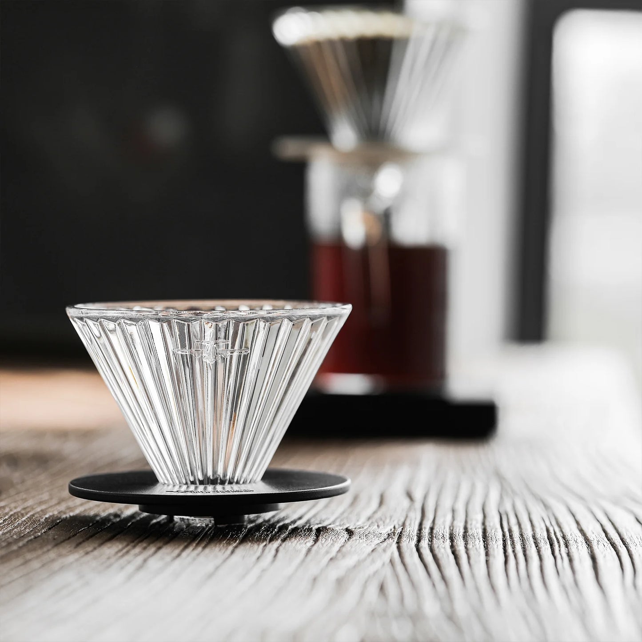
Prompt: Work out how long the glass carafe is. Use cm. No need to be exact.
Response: 15

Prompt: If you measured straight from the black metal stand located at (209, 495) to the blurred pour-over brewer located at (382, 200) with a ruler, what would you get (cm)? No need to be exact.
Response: 42

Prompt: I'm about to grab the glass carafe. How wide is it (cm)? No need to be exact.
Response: 8

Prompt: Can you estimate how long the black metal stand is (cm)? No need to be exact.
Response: 11

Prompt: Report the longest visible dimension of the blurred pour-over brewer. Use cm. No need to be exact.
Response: 25

